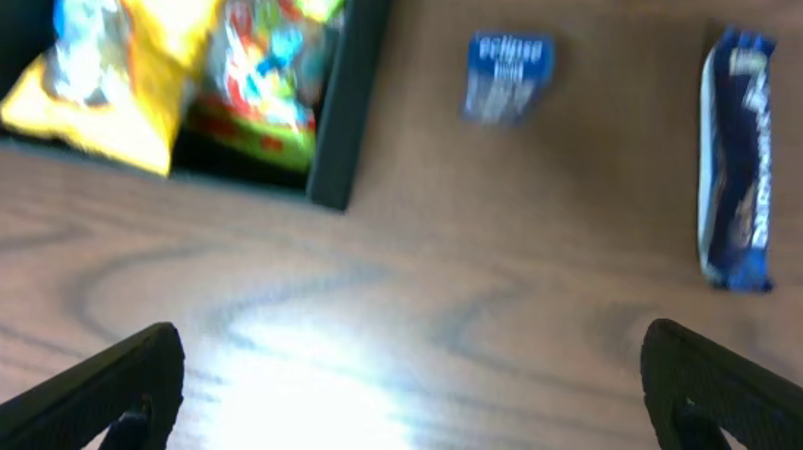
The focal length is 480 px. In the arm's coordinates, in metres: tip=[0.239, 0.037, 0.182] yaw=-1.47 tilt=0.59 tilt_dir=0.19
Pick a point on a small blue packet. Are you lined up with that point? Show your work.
Small blue packet: pixel (736, 70)
Spot straight below the gripper: (425, 295)
Error right in the image: about 0.179 m
Error up in the image: about 0.129 m
Image right, in the arm's axes = (cos(yaw), sin(yaw)) = (cos(-1.47), sin(-1.47)) = (0.101, -0.995)
Image up, in the arm's axes = (-sin(yaw), cos(yaw)) = (0.995, 0.101)
Move = error right * image right + error up * image up = 0.179 * (0.101, -0.995) + 0.129 * (0.995, 0.101) = (0.146, -0.165) m
New position = tip + move = (0.239, 0.037) + (0.146, -0.165) = (0.385, -0.128) m
Length of the move = sqrt(0.146^2 + (-0.165)^2) = 0.220 m
Lined up (within 0.02 m)? 0.220 >= 0.02, so no
